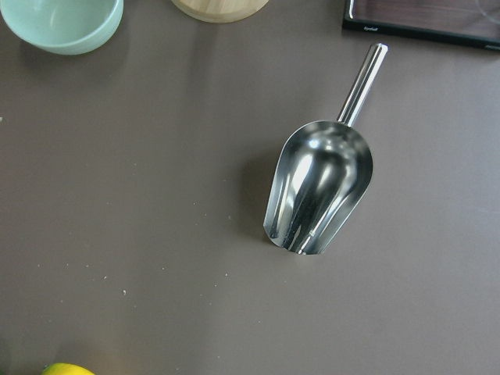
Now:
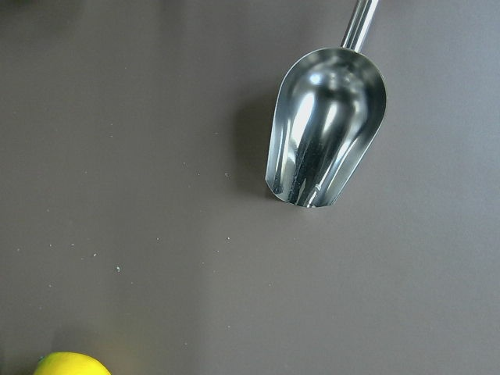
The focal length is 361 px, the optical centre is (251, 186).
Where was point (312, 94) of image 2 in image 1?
[310, 155]
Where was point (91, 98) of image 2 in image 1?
[122, 141]
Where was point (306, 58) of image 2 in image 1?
[307, 126]
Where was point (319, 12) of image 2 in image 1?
[323, 88]
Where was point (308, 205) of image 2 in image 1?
[300, 251]
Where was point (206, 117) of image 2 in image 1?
[218, 166]
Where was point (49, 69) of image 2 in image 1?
[90, 113]
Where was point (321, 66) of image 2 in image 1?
[319, 134]
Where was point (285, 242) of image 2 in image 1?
[276, 283]
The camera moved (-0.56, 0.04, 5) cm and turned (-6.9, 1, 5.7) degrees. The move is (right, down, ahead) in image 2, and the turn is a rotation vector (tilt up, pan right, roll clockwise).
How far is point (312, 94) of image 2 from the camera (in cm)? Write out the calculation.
Same point in image 1: (310, 155)
Lens distortion: small
Corrected for the turn = (310, 155) rotated by (6.9, -1, -5.7) degrees = (299, 105)
Parallax in x = 299 - 312 = -13 px
Pixels from centre = 299 - 251 = 48 px
Depth = (focal length * move right - pixels from centre * move ahead) / parallax = (361 * (-0.56) - 48 * 5) / (-13) = (-202.16 - 240) / (-13) = -442.16 / (-13) = 34.0 cm
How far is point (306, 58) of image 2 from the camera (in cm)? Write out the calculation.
Same point in image 1: (307, 126)
Lens distortion: small
Corrected for the turn = (307, 126) rotated by (6.9, -1, -5.7) degrees = (293, 75)
Parallax in y = 75 - 58 = 17 px
Pixels from centre = 75 - 186 = -111 px
Depth = (focal length * move down - pixels from centre * move ahead) / parallax = (361 * 0.04 - (-111) * 5) / 17 = (14.44 - (-555)) / 17 = 569.44 / 17 = 33.5 cm
